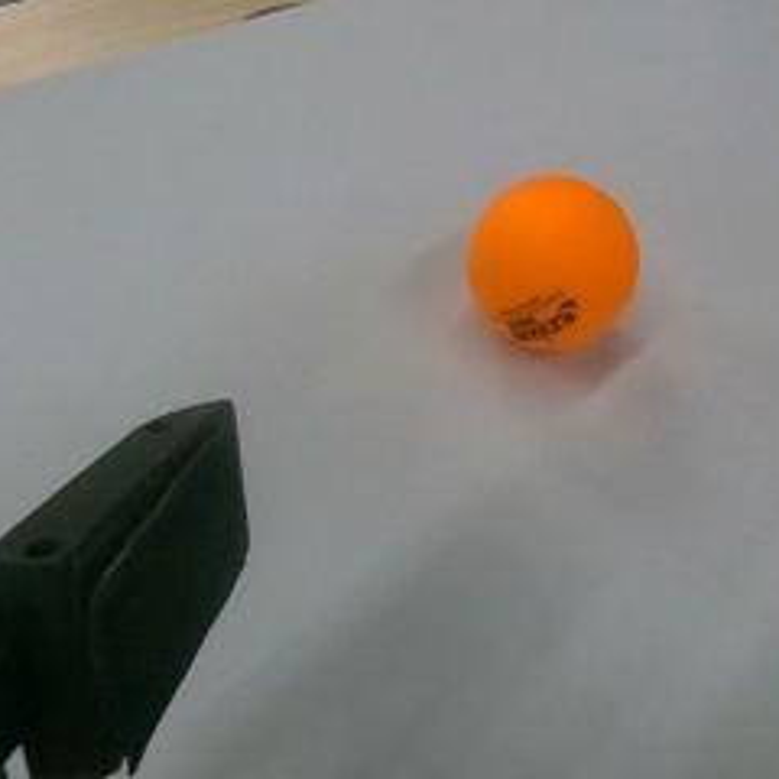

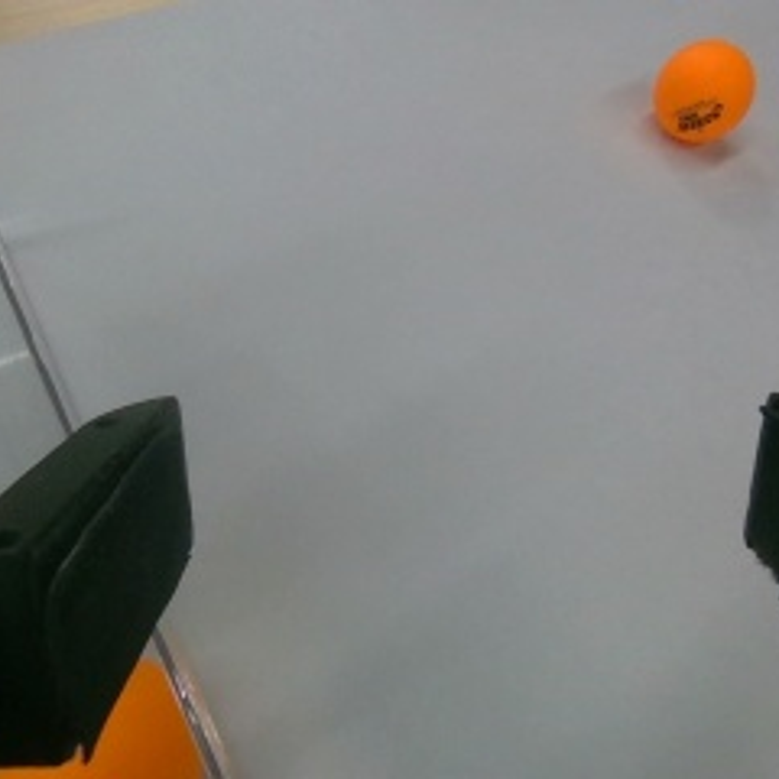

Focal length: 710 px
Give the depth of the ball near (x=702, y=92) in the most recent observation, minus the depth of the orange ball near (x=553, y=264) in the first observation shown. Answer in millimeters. 134 mm
